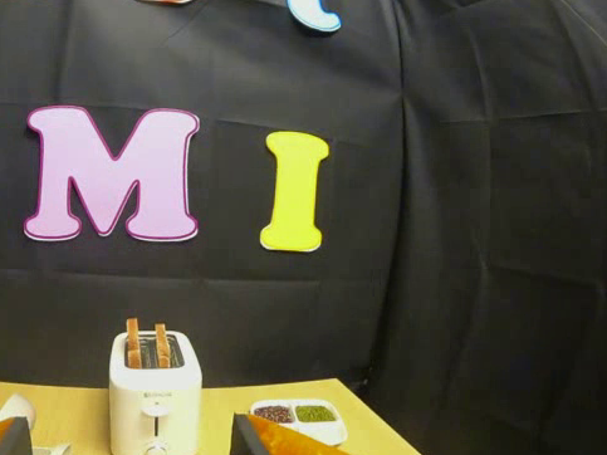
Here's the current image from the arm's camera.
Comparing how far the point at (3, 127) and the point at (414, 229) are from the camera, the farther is the point at (414, 229).
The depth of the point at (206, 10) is 80.4 cm.
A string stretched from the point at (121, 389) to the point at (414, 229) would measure 83.5 cm.
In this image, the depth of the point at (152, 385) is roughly 43.0 cm.
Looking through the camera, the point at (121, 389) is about 41.7 cm away.
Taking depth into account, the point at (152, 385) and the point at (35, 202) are 47.2 cm apart.
